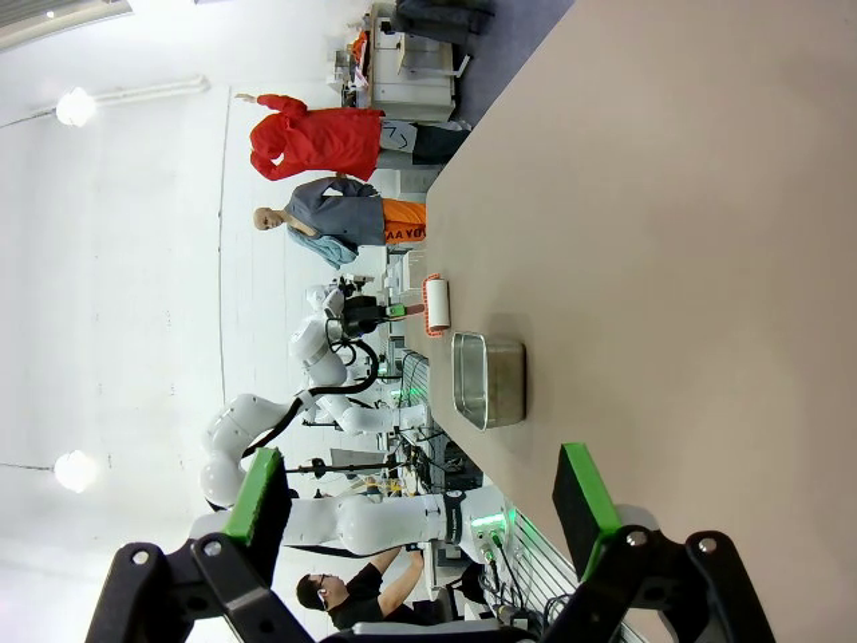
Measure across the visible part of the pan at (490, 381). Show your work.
Actual size ~ 11.6 cm
Edge pixels: (489, 335), (489, 427)
Size in the image = 427 - 335 = 92 px
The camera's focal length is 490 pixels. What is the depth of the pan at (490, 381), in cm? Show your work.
Depth = focal length * actual size / size in the image = 490 * 11.6 / 92 = 61.8 cm
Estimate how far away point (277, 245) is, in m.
4.24
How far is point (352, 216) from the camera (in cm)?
339.8
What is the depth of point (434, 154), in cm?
356.9
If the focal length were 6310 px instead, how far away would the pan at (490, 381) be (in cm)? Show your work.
Depth = focal length * actual size / size in the image = 6310 * 11.6 / 92 = 795.6 cm
